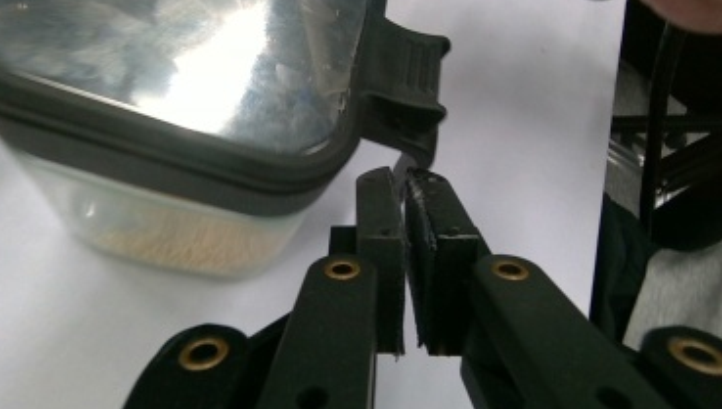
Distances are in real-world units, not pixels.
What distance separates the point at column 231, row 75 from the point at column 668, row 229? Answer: 0.494 meters
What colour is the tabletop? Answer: White
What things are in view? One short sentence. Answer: A lidded container on a white table, a black gripper, and some dark items off to the right.
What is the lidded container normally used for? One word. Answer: Storage
